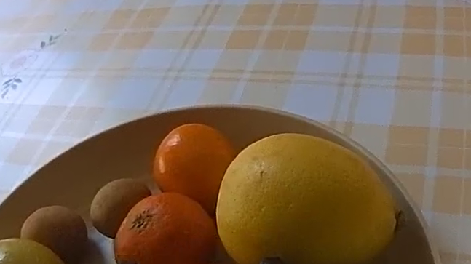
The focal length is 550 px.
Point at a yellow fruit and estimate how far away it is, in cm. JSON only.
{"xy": [300, 200], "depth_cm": 16.9}
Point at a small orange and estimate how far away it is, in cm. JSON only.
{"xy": [191, 160], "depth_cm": 22.3}
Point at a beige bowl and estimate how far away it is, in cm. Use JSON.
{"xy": [70, 180], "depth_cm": 25.5}
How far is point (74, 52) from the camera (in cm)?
37.7
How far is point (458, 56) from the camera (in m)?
0.271
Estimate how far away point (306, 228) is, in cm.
16.8
